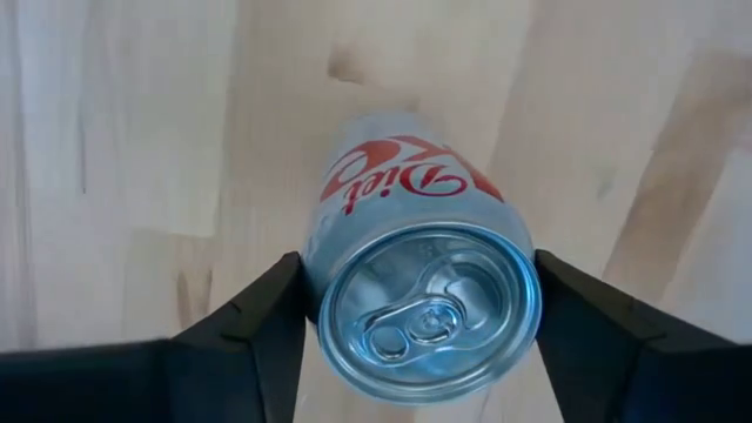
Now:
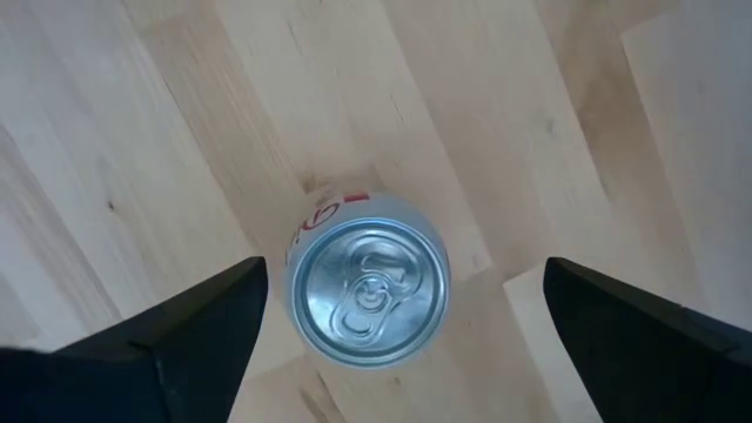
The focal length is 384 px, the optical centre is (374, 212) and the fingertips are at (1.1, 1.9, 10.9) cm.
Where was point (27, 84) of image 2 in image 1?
out of view
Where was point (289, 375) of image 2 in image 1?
[178, 250]
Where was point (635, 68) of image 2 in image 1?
[713, 194]
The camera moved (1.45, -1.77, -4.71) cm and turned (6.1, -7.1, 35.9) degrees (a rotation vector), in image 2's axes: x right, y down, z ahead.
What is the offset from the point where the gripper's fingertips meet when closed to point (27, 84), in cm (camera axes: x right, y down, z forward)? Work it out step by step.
Match in image 1: out of view, so can't triangulate
Depth by eye ≈ 22.9 cm
Right of the camera ≈ -20.9 cm
Down from the camera ≈ -7.7 cm
Offset = (right, down, depth) − fingertips = (-20.9, -7.7, 22.9) − (1.1, 1.9, 10.9) = (-22.0, -9.6, 12.0) cm
Is that point where the fingertips would close? no
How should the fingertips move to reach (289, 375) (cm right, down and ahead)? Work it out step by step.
Match in image 1: (178, 250)
Lens distortion: small
Corrected for the turn = (178, 250) rotated by (-6.1, 7.1, -35.9) degrees = (296, 379)
Shift in x = 296 − 289 = 7 px, too small to triangulate
Depth by eye ≈ 25.8 cm
Right of the camera = (x − centre x) × depth ÷ focal length = (289 − 374) × 25.8 ÷ 384 = -5.7 cm
Down from the camera = (y − centre y) × depth ÷ focal length = (375 − 212) × 25.8 ÷ 384 = 11.0 cm
Offset = (right, down, depth) − fingertips = (-5.7, 11.0, 25.8) − (1.1, 1.9, 10.9) = (-6.8, 9.1, 14.9) cm
Is that point where the fingertips would close? no
